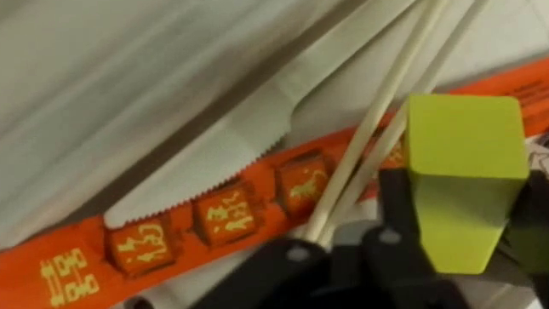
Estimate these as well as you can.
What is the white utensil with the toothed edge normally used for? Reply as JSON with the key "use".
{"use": "cutting food"}
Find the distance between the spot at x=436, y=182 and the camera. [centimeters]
Estimated at 15.5 cm.
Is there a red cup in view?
No, there is no red cup in view.
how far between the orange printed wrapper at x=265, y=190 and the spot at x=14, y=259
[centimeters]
Around 7.3 cm, point to point.
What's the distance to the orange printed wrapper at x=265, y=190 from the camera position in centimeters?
I'd estimate 20.1 cm.
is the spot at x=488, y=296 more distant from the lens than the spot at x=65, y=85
yep
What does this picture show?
A white plastic knife and a pair of thin wooden sticks lie over an orange wrapper printed with gold characters, with a yellow-green block-like piece and black gripper parts in front.
